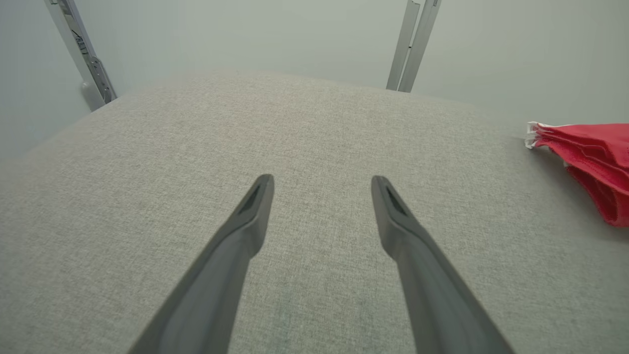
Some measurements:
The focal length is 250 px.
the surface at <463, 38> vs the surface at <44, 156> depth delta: 35 centimeters.
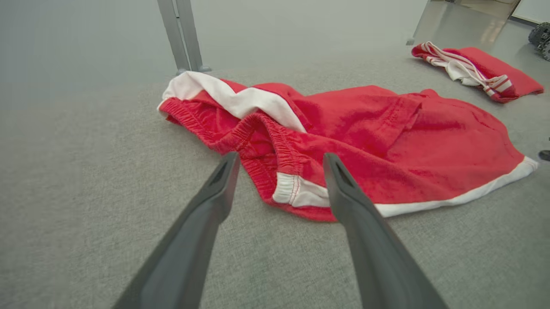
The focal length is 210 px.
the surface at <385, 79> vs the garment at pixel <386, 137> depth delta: 15 centimeters.
